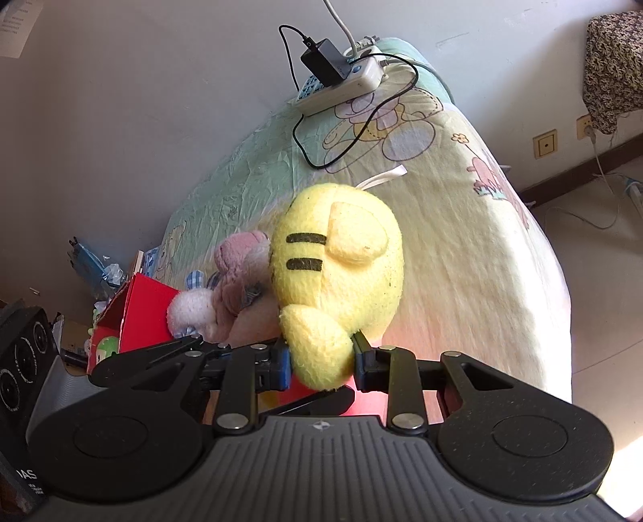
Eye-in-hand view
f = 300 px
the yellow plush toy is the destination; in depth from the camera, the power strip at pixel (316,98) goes closer
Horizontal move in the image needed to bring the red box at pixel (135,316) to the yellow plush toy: right.
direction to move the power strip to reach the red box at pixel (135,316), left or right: left
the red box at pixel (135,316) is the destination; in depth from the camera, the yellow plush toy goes farther
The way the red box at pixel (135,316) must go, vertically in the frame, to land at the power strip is up.
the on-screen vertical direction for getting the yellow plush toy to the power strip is up
